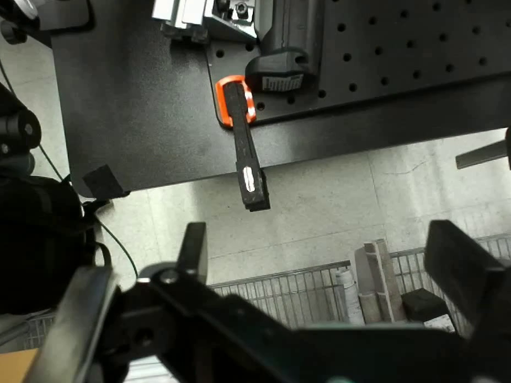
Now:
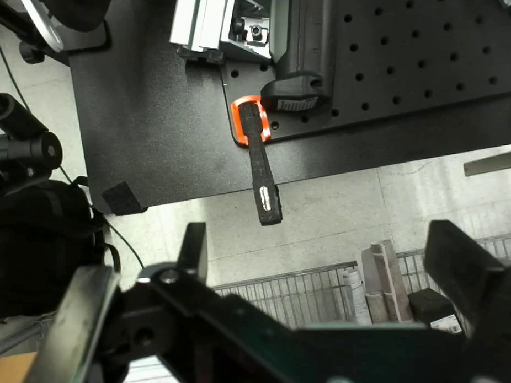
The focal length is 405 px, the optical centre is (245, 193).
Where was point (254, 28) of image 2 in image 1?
[240, 6]
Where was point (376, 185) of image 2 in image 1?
[370, 185]
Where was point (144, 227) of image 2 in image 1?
[135, 226]
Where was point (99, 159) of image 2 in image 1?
[81, 141]
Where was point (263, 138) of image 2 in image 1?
[248, 118]
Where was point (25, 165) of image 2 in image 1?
out of view
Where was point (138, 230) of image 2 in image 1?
[130, 229]
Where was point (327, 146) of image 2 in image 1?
[314, 129]
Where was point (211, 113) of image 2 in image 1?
[196, 94]
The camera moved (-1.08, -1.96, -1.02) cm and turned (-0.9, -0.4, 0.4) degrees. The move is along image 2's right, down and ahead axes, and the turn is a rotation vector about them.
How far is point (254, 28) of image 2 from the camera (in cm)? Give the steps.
In image 1: (240, 6)
Lens distortion: small
Without the rotation = (240, 6) rotated by (0.9, 0.4, -0.4) degrees = (241, -2)
Shift in y = -2 - 28 = -30 px
Pixels from centre = -2 - 193 = -195 px
Depth = (focal length * move down - pixels from centre * move ahead) / shift = (405 * (-1.96) - (-195) * (-1.02)) / (-30) = (-793.8 - 198.9) / (-30) = -992.7 / (-30) = 33.1 cm
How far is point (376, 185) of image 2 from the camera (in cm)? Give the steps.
In image 1: (370, 185)
Lens distortion: small
Without the rotation = (370, 185) rotated by (0.9, 0.4, -0.4) degrees = (373, 178)
Shift in y = 178 - 185 = -7 px, too small to triangulate
Depth by eye: about 109.3 cm
